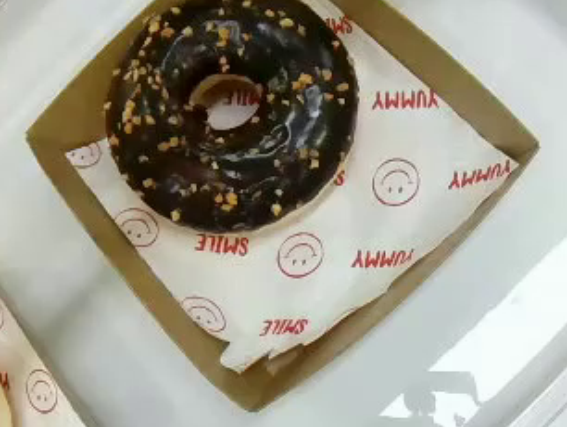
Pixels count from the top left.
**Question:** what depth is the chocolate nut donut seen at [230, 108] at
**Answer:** 0.24 m

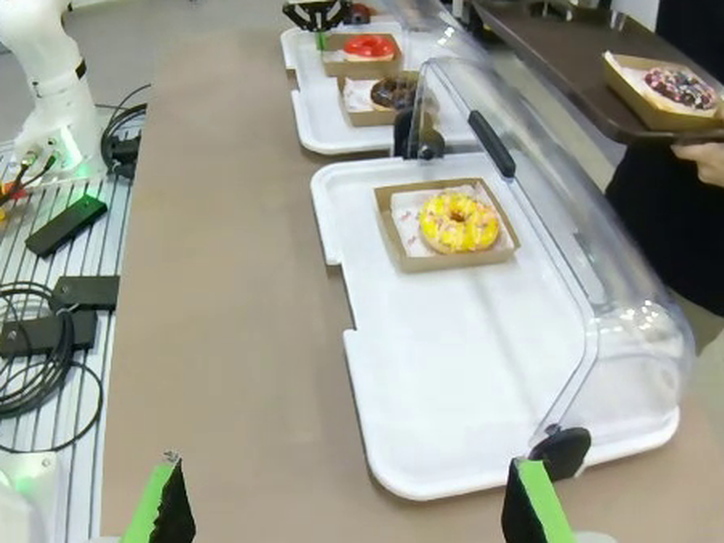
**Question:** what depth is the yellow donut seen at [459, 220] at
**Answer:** 0.68 m

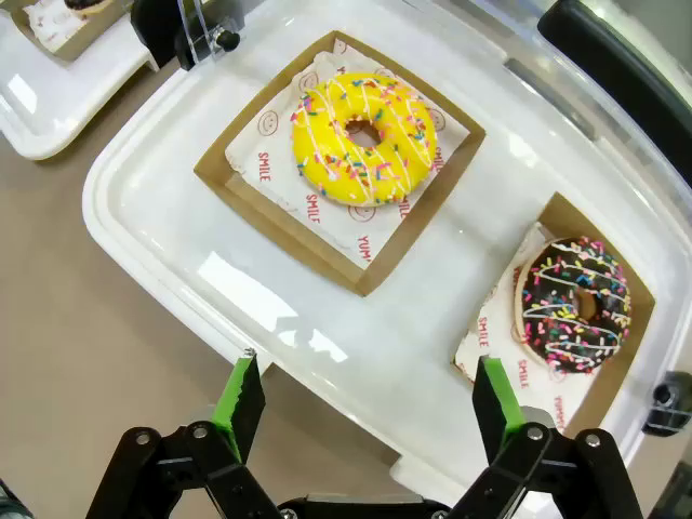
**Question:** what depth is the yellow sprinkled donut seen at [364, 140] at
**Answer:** 0.24 m

